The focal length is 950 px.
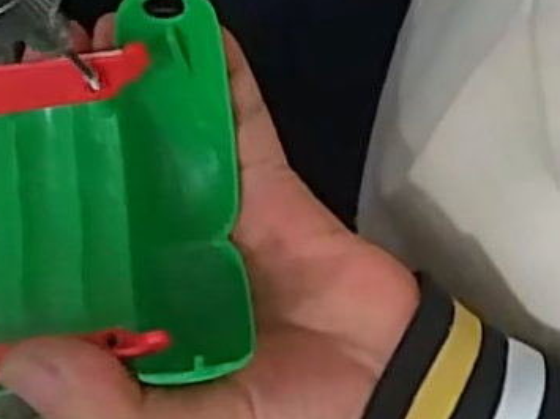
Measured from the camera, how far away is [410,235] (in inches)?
11.87

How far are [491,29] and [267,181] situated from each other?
3.82 inches

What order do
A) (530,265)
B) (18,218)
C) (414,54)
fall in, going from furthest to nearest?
(414,54)
(530,265)
(18,218)

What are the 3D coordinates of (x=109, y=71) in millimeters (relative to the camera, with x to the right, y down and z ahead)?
(-41, -33, 226)

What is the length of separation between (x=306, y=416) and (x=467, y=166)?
0.337ft

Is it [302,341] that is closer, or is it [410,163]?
[302,341]

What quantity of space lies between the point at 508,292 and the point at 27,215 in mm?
141

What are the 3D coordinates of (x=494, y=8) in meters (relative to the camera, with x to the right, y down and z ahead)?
(0.068, -0.064, 0.304)

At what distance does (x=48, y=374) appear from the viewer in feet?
0.631

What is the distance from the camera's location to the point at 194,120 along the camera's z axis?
0.812ft

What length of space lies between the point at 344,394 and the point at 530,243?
0.274ft

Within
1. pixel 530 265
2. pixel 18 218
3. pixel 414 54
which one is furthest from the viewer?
pixel 414 54

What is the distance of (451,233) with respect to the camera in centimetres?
29.1

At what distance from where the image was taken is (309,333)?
0.247 m

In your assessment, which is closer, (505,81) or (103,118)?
(103,118)

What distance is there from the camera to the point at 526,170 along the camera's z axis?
278 mm

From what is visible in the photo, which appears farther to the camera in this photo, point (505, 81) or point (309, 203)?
point (505, 81)

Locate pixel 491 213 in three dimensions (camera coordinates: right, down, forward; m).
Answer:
(0.063, 0.001, 0.284)

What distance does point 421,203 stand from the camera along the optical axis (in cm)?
29.7

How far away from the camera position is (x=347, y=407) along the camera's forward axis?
0.229m

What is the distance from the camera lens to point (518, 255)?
281 mm

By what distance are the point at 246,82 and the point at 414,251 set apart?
0.283ft

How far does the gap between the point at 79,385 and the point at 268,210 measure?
0.264 feet
